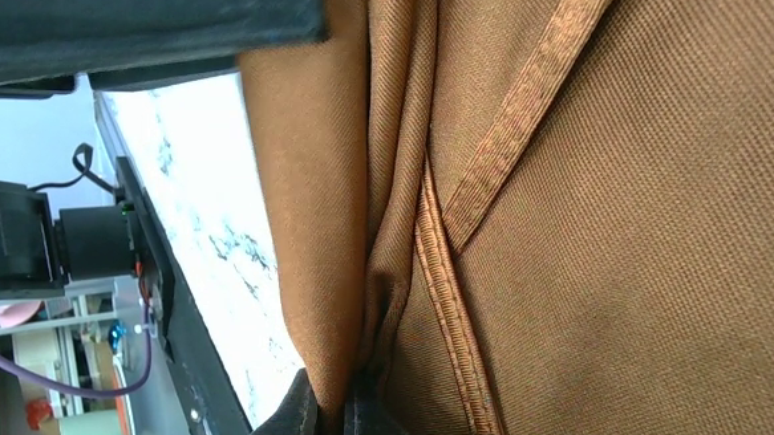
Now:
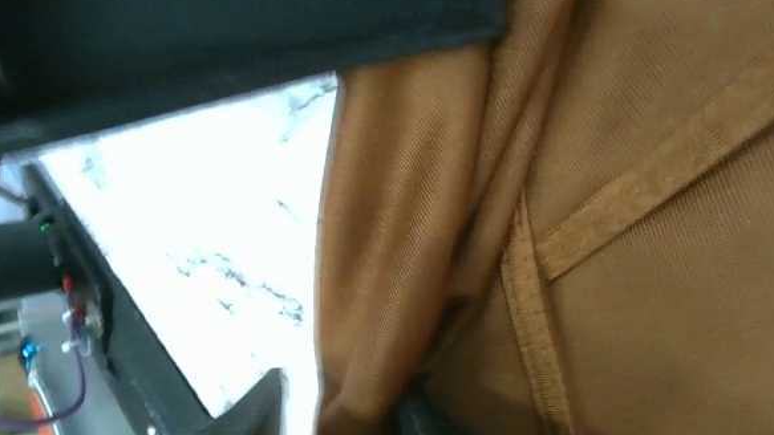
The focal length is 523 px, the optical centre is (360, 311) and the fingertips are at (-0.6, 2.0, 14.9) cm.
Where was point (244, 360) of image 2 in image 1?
[264, 344]
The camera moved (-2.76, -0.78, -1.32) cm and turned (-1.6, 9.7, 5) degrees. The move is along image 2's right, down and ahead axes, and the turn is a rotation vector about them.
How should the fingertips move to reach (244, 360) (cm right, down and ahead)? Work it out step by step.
In image 1: (264, 344)
Lens distortion: small
Corrected for the turn = (264, 344) rotated by (1.6, -9.7, -5) degrees = (172, 343)
Disparity in x = 172 - 244 = -72 px
Pixels from centre = 172 - 360 = -188 px
Depth = (focal length · move right - pixels from centre · move ahead) / disparity = (523 · (-2.76) - (-188) · (-1.32)) / (-72) = (-1443.48 - 248.16) / (-72) = -1691.64 / (-72) = 23.5 cm
Right of the camera = (x - centre x) · depth / focal length = (244 - 360) · 23.5 / 523 = -5.2 cm
Down from the camera = (y - centre y) · depth / focal length = (360 - 311) · 23.5 / 523 = 2.2 cm
Offset = (right, down, depth) - fingertips = (-5.2, 2.2, 23.5) - (-0.6, 2.0, 14.9) = (-4.6, 0.2, 8.6) cm
Between the fingers? no
